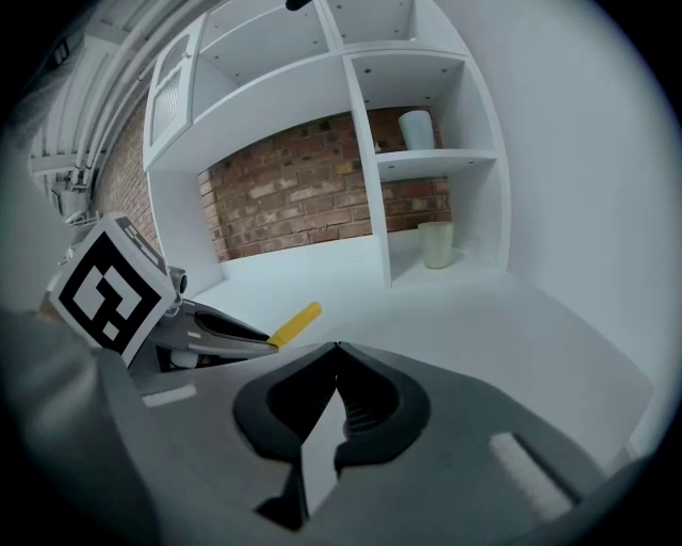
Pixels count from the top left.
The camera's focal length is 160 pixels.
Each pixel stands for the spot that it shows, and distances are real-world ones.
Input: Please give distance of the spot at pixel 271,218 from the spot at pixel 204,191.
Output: As the crow flies, the spot at pixel 271,218 to the spot at pixel 204,191 is 16.7 inches.
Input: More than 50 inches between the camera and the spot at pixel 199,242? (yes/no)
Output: no
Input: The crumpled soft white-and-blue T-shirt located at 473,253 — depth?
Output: I can't find the crumpled soft white-and-blue T-shirt in this picture.
